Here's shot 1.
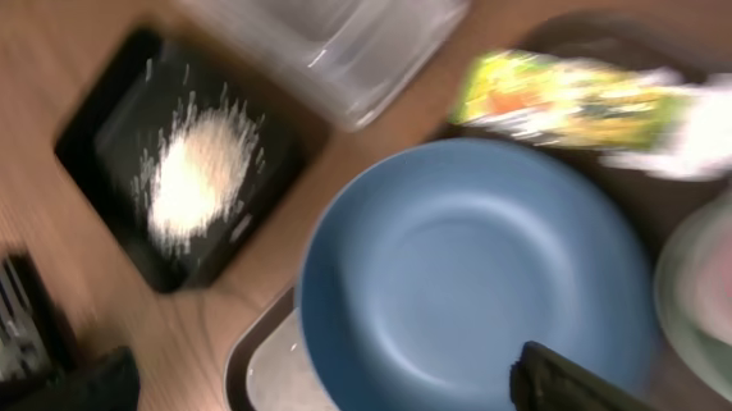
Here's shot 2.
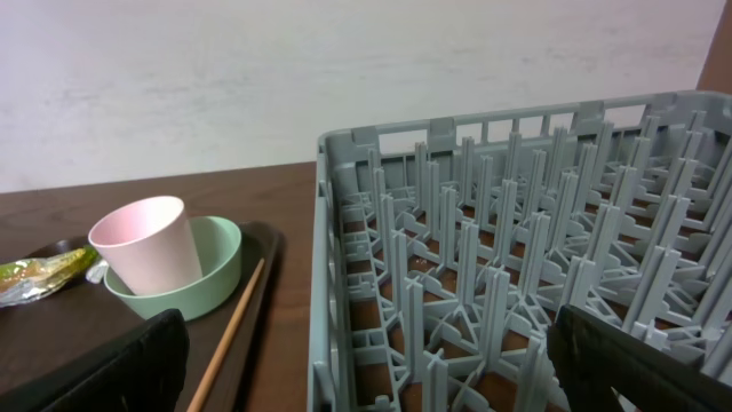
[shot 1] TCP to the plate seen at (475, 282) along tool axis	18 centimeters.
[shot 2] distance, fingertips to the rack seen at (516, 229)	31 centimeters.
